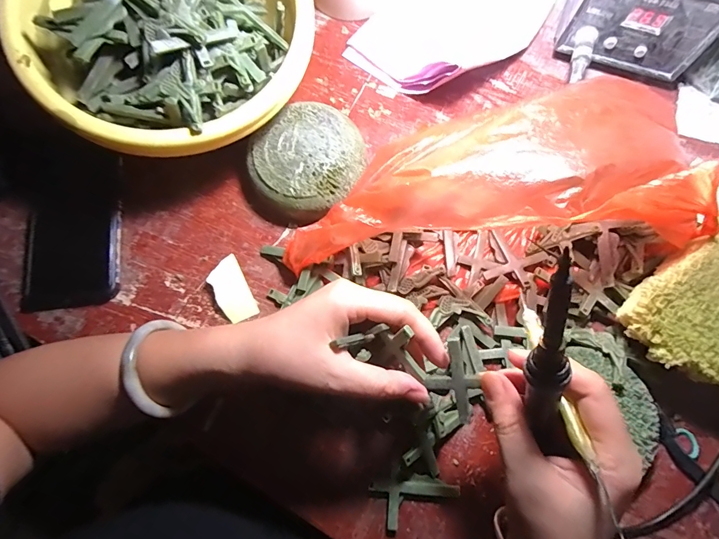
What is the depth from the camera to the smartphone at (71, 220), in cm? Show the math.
Opposite edges: (81, 149), (78, 307)
Real span across the line of sight ≈ 14.4 cm
Apparent span = √((81 − 78)² + (307 − 149)²) = 158 px
Focal length ≈ 390 px
Depth = focal length × real span / apparent span = 390 × 14.4 / 158 = 35.5 cm
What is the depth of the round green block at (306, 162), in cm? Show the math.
Opposite edges: (260, 201), (352, 121)
Real span across the line of sight ≈ 11.0 cm
Apparent span = √((352 − 260)² + (201 − 121)²) = 122 px
Depth = focal length × real span / apparent span = 390 × 11.0 / 122 = 35.2 cm
